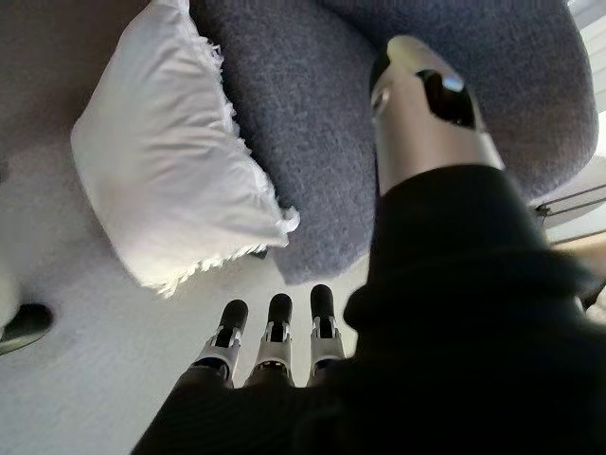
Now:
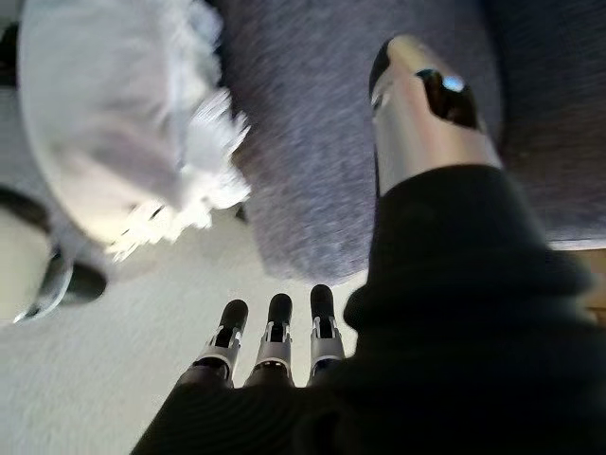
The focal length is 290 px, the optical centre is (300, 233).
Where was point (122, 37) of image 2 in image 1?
[198, 165]
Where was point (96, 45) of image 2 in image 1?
[181, 172]
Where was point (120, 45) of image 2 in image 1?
[197, 170]
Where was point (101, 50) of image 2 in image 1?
[185, 174]
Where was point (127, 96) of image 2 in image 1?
[205, 198]
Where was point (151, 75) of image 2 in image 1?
[219, 184]
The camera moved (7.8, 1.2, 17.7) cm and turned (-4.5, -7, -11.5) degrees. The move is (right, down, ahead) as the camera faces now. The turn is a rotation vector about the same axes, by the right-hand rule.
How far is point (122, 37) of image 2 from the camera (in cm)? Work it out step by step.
In image 1: (198, 165)
Lens distortion: small
Corrected for the turn = (198, 165) rotated by (4.5, 7, 11.5) degrees = (252, 128)
Parallax in x = 252 - 122 = 130 px
Pixels from centre = 252 - 300 = -48 px
Depth = (focal length * move right - pixels from centre * move ahead) / parallax = (290 * 7.8 - (-48) * 17.7) / 130 = (2262 - (-849.6)) / 130 = 3111.6 / 130 = 23.9 cm
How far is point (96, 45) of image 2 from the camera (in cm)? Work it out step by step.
In image 1: (181, 172)
Lens distortion: small
Corrected for the turn = (181, 172) rotated by (4.5, 7, 11.5) degrees = (235, 132)
Parallax in x = 235 - 96 = 139 px
Pixels from centre = 235 - 300 = -65 px
Depth = (focal length * move right - pixels from centre * move ahead) / parallax = (290 * 7.8 - (-65) * 17.7) / 139 = (2262 - (-1150.5)) / 139 = 3412.5 / 139 = 24.6 cm
